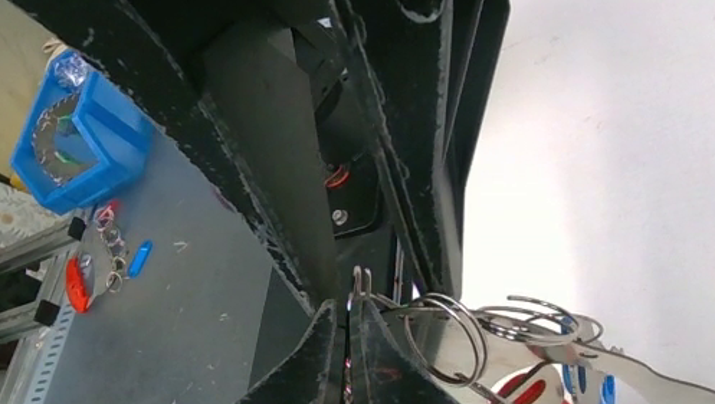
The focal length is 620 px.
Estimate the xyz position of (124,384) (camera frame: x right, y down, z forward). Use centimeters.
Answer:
(-23.5, 18.4, 61.2)

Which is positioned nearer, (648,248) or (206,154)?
(206,154)

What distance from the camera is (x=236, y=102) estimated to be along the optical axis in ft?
0.43

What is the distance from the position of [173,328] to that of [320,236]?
19.54 inches

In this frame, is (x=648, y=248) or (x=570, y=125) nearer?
(x=648, y=248)

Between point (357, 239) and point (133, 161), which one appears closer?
point (357, 239)

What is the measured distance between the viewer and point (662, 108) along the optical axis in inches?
16.18

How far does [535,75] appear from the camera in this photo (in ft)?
1.62

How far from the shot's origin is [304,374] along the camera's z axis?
94 millimetres

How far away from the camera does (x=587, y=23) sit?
0.49 metres

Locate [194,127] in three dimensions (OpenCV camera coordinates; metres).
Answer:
(-0.032, -0.015, 0.124)

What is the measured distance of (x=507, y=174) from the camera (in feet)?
1.50

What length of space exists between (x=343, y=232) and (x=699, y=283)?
0.901 ft

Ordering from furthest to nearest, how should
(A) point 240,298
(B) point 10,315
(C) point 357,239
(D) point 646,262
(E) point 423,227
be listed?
(B) point 10,315 → (A) point 240,298 → (C) point 357,239 → (D) point 646,262 → (E) point 423,227

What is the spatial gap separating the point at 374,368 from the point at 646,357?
286 mm

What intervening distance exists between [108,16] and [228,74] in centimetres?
2.8

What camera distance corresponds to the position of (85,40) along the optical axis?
11.1 centimetres

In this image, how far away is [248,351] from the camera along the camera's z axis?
0.53m

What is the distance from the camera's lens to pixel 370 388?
0.295 feet

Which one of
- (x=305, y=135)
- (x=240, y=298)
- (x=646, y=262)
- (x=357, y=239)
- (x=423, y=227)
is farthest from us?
(x=240, y=298)

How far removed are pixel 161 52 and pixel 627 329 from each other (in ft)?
1.04

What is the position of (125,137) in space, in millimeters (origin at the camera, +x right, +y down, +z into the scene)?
(-305, -84, 821)

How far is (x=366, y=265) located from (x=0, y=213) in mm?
2345
